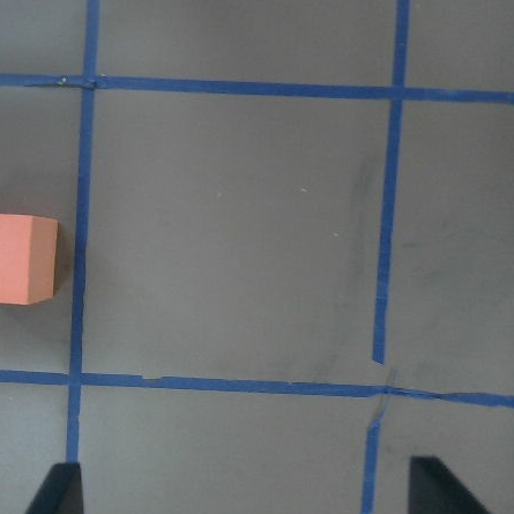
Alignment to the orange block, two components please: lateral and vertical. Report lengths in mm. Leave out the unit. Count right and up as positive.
(-153, 52)

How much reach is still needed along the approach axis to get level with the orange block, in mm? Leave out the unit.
216

